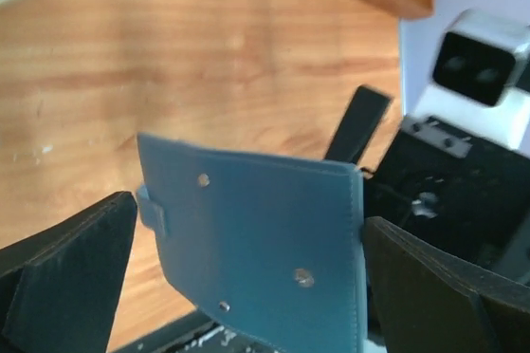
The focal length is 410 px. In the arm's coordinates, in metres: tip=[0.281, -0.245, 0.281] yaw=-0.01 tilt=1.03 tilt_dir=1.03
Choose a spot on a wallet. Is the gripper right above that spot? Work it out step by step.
Wallet: at (254, 214)
Going straight down, the gripper lands at: (46, 173)
Gap right in the picture ≈ 0.027 m
Gap up in the picture ≈ -0.005 m
Picture right, in the arm's axes = (cos(yaw), sin(yaw)) = (cos(-0.01), sin(-0.01)) = (1.000, -0.010)
Picture up, in the arm's axes = (-sin(yaw), cos(yaw)) = (0.010, 1.000)
Move = gap right · picture right + gap up · picture up = 0.027 · (1.000, -0.010) + (-0.005) · (0.010, 1.000) = (0.027, -0.005) m
New position = tip + move = (0.281, -0.245) + (0.027, -0.005) = (0.308, -0.250) m
Length of the move = √(0.027² + (-0.005)²) = 0.027 m
Lined up (within 0.02 m)? 0.027 ≥ 0.02, so no
